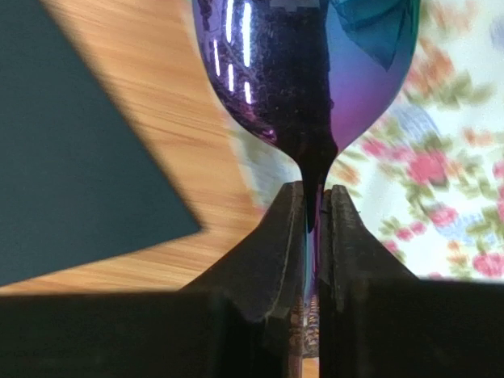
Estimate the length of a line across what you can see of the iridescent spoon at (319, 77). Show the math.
True span ≈ 4.2 cm
Edges: (208, 77), (404, 77)
Apparent span = 404 - 208 = 196 px
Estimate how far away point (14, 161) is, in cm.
22.8
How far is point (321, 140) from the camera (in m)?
0.114
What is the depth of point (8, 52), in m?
0.197
